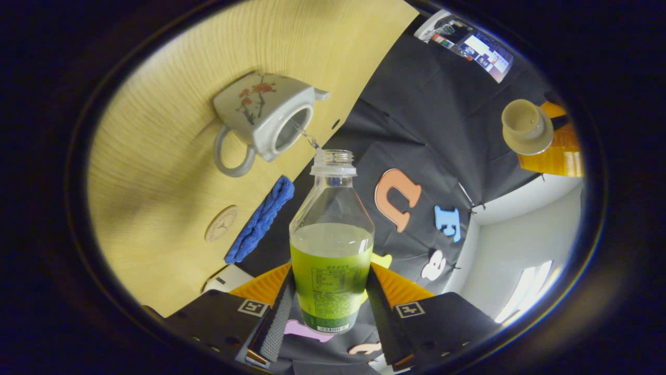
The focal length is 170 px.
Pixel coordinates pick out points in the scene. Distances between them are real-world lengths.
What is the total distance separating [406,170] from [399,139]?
0.256 metres

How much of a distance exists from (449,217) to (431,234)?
10.90 inches

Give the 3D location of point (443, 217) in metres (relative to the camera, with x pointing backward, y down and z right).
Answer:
(-1.007, 0.209, 0.776)

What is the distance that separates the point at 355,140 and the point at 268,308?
3.006 feet

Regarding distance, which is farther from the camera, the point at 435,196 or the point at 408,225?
the point at 435,196

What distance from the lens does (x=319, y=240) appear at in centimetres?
9.8

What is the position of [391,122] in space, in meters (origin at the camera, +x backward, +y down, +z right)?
(-1.006, -0.534, 0.386)

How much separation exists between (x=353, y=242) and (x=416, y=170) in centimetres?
105.5

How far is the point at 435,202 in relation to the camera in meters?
1.001

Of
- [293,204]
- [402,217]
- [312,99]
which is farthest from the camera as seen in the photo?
[402,217]

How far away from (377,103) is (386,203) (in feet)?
2.370

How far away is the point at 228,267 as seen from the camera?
45.6 centimetres

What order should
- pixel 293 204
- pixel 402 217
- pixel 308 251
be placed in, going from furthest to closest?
pixel 402 217 → pixel 293 204 → pixel 308 251

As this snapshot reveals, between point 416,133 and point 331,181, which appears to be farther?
point 416,133

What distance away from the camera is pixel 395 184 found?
2.951ft

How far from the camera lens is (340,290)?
0.319ft

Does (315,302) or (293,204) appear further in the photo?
(293,204)

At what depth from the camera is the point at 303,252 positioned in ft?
0.323

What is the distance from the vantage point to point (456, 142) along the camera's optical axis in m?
0.892

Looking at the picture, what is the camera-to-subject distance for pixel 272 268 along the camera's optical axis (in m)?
0.578

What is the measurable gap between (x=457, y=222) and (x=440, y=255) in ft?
1.204

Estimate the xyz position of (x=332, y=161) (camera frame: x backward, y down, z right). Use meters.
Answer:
(-0.110, -0.023, -0.002)

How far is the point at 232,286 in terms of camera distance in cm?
37.2
